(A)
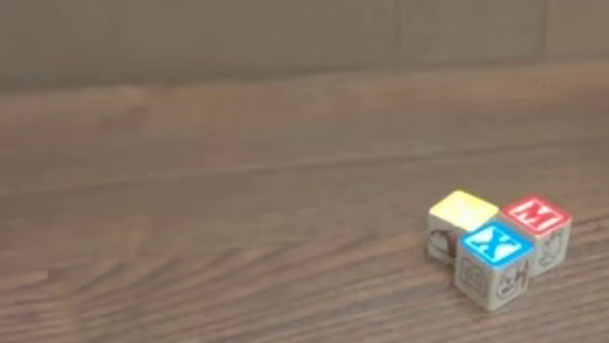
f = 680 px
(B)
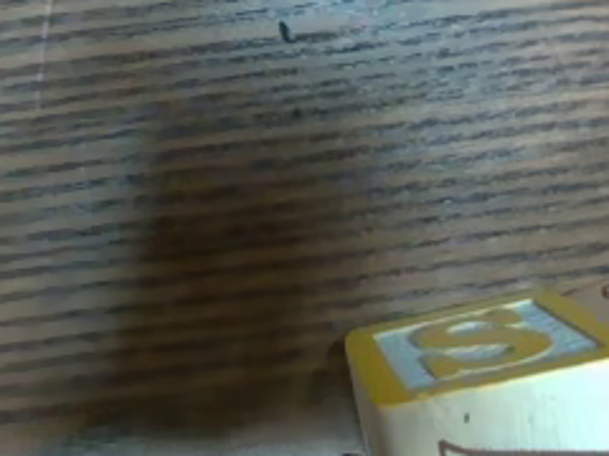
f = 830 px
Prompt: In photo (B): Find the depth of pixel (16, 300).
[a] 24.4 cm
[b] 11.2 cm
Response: [b] 11.2 cm

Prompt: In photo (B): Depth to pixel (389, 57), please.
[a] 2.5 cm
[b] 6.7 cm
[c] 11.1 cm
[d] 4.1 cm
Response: [c] 11.1 cm

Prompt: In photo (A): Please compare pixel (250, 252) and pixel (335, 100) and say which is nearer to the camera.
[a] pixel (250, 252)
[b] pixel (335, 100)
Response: [a] pixel (250, 252)

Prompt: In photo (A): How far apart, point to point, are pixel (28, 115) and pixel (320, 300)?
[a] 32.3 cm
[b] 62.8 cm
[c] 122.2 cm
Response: [a] 32.3 cm

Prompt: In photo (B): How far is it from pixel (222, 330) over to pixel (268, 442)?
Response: 1.8 cm

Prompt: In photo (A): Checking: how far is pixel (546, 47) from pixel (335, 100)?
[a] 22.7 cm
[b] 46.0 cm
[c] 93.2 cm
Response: [a] 22.7 cm

